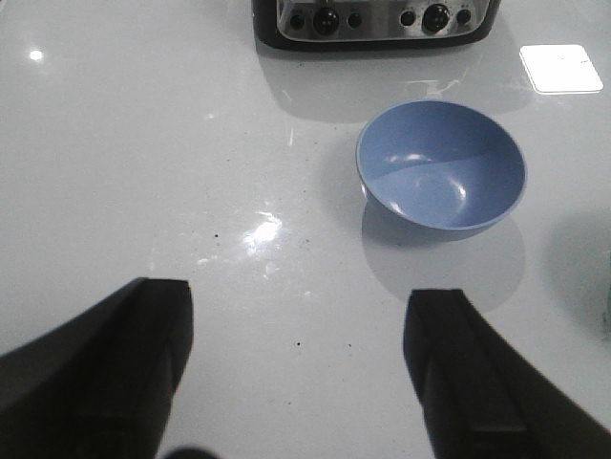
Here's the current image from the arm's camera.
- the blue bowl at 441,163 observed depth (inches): 17.0
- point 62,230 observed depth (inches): 15.9
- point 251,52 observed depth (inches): 21.0
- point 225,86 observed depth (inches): 19.8
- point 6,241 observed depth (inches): 15.7
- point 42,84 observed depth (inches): 19.9
